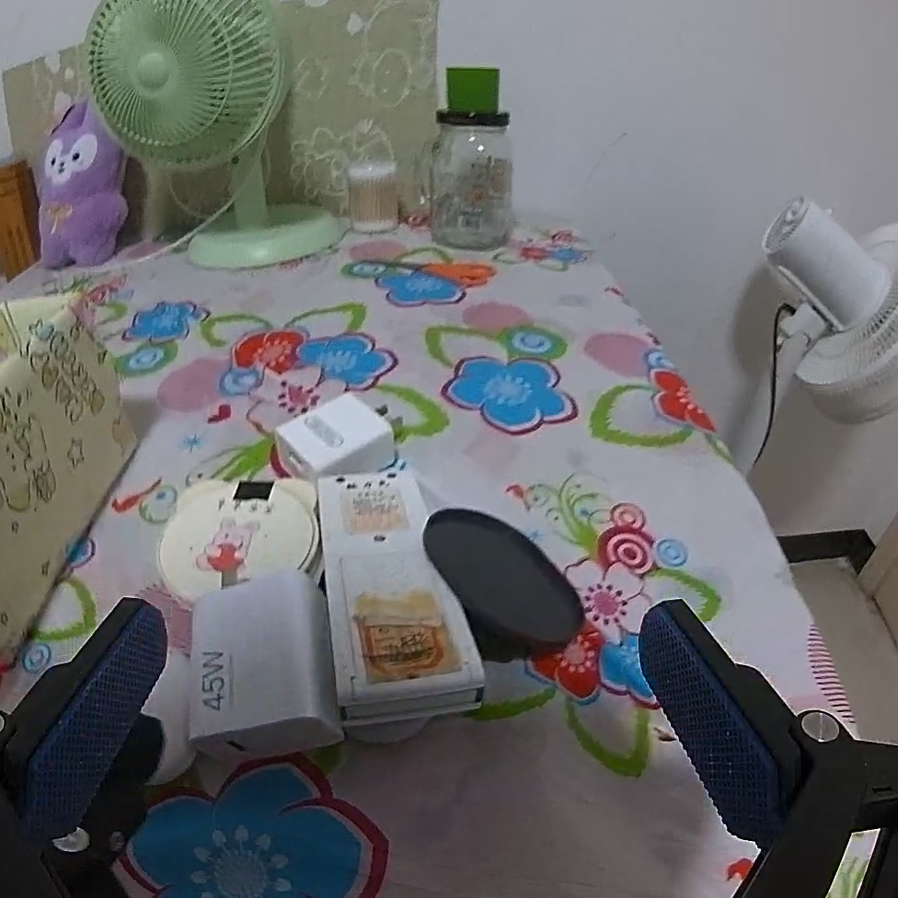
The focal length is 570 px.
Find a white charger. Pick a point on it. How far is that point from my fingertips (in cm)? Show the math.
Where the fingertips would meet: pixel (408, 598), depth ~ 12.9 cm
White charger: pixel (343, 436), depth ~ 26.6 cm
Forward = object depth - fingertip depth = 26.6 - 12.9 = 13.7 cm
Right of the fingertips ~ -2.9 cm
Down from the fingertips ~ -3.9 cm
Total distance = sqrt(forward**2 + right**2 + down**2) = sqrt(13.7**2 + (-2.9)**2 + (-3.9)**2) = 14.5 cm
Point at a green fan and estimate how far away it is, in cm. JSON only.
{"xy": [185, 41], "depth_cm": 35.5}
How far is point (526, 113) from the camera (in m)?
0.58
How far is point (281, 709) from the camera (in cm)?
15.1
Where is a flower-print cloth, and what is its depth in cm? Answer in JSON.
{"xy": [533, 851], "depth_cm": 13.8}
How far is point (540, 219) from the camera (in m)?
0.64
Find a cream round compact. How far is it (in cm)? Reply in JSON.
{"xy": [231, 532], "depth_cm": 24.0}
